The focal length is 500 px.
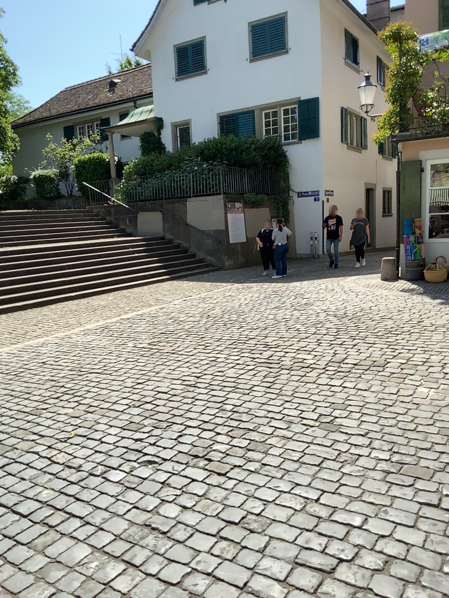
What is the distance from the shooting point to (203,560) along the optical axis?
235 centimetres

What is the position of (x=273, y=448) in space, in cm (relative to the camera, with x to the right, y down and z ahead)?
(33, 103, 339)

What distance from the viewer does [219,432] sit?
3.66 m

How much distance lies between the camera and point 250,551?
238 centimetres

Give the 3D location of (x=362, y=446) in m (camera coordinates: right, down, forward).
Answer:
(0.91, 0.99, 3.31)

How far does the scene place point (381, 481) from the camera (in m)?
2.88

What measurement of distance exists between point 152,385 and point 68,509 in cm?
193

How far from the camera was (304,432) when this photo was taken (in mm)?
3580

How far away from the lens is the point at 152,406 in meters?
4.22

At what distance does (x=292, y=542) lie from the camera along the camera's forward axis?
2424 millimetres

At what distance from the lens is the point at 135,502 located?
9.42 ft

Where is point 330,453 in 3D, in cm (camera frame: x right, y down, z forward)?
(68, 102, 325)

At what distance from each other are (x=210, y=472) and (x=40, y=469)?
115 cm

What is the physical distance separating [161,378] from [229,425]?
1343mm

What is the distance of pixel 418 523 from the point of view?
248cm
